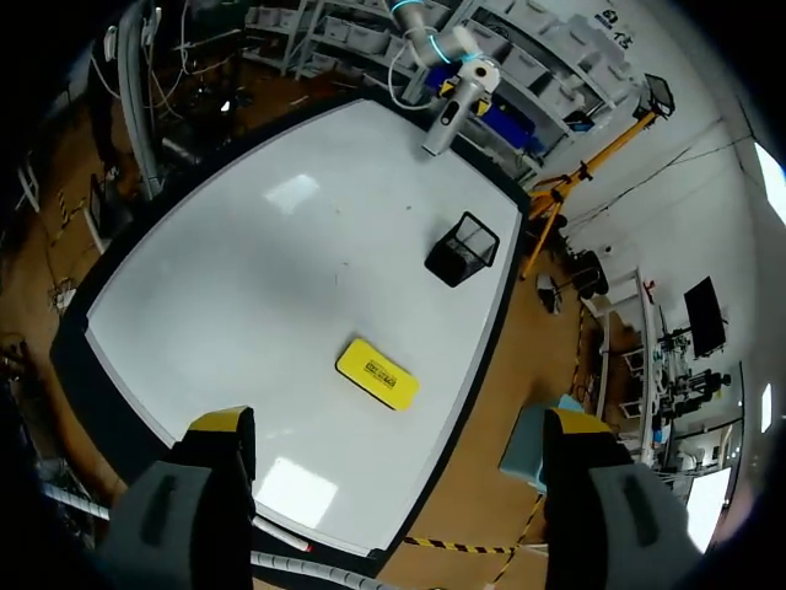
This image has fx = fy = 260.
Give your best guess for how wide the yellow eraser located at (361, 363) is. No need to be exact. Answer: Approximately 5 cm.
